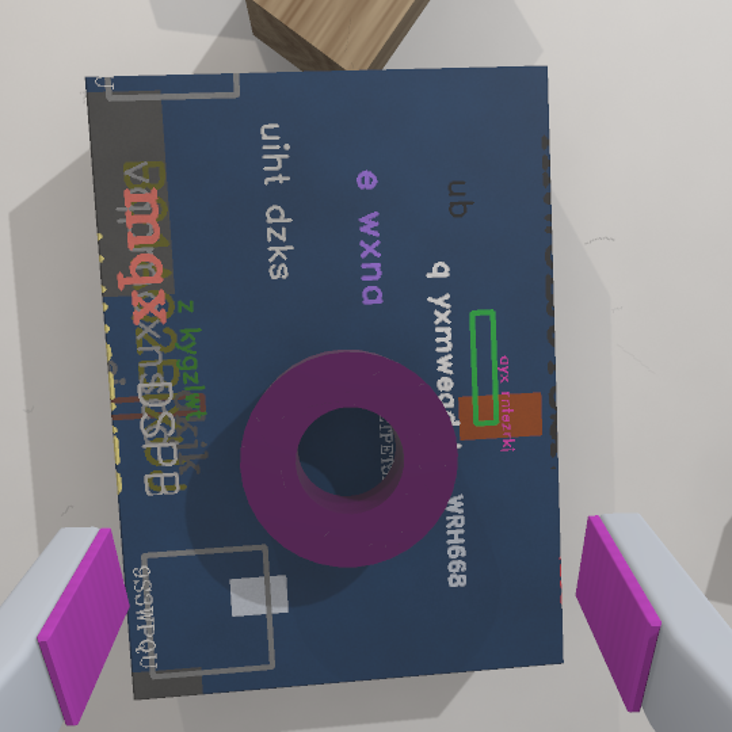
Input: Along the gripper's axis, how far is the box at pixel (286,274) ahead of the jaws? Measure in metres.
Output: 0.10 metres.
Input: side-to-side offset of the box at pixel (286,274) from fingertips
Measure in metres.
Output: Left 0.02 metres.
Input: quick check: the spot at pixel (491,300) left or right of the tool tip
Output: Right.
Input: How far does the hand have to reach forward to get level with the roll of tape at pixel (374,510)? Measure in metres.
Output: 0.05 metres.
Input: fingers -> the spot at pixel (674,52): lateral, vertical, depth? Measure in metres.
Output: Right 0.13 metres, up 0.10 metres, forward 0.17 metres.
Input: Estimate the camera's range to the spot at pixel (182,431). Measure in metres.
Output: 0.19 metres.
